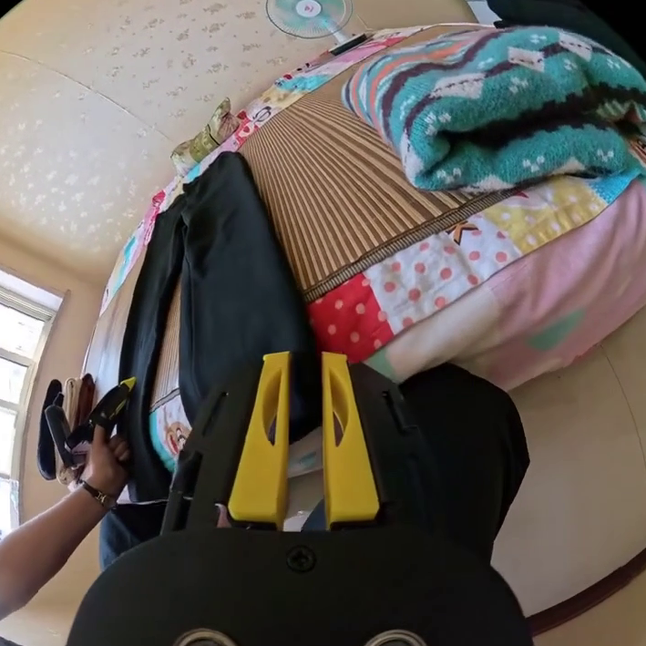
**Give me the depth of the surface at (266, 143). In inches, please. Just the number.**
26.0

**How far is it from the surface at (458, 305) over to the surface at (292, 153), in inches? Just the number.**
20.1

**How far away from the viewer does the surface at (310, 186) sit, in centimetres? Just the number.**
39.8

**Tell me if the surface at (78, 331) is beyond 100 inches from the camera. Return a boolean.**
false

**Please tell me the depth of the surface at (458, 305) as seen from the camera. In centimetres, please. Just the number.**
20.2

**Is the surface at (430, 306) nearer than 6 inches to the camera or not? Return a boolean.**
false

